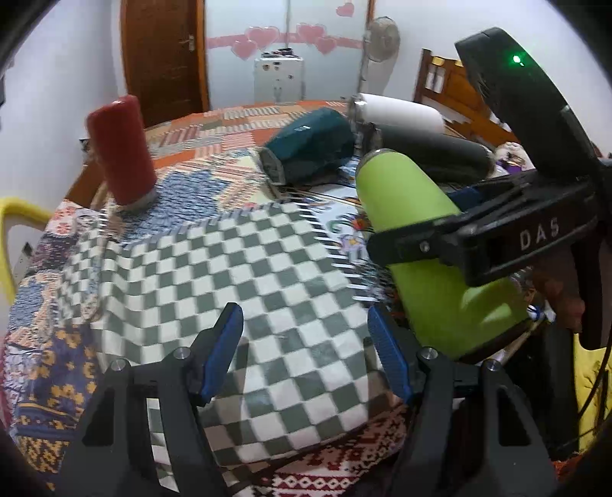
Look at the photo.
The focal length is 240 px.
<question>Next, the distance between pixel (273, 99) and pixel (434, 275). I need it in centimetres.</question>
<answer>183.8 cm.</answer>
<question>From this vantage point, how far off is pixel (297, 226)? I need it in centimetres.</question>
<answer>19.8 cm.</answer>
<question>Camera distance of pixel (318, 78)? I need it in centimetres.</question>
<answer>178.5 cm.</answer>
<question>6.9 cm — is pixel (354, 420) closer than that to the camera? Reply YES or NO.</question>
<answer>NO.</answer>
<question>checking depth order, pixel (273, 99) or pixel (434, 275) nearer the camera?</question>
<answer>Pixel (434, 275).</answer>
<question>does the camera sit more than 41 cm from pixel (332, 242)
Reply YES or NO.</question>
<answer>NO.</answer>
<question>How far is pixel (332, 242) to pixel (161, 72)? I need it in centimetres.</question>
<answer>276.3 cm.</answer>
